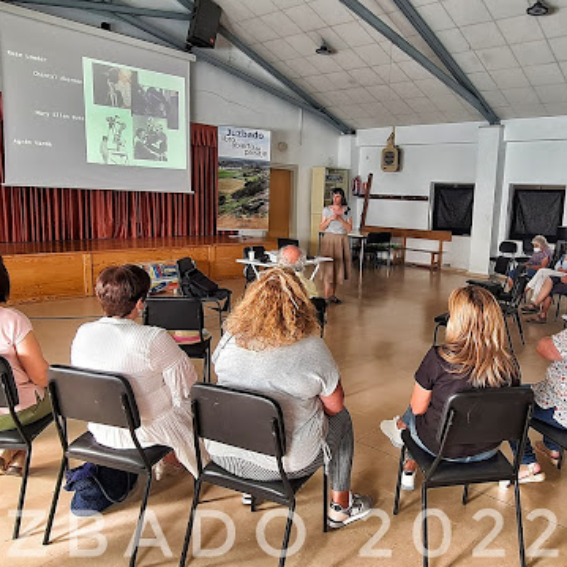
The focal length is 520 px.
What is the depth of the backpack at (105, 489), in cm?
225.4
